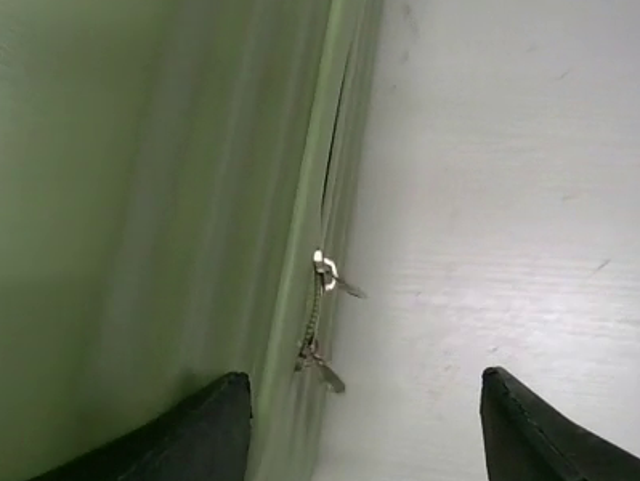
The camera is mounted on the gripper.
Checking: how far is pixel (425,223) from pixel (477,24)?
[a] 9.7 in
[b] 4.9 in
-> [b] 4.9 in
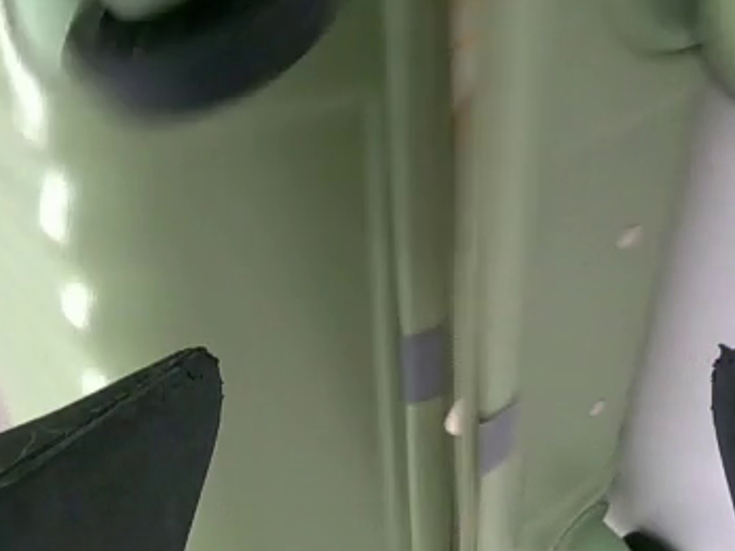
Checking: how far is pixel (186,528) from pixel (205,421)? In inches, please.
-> 0.7 in
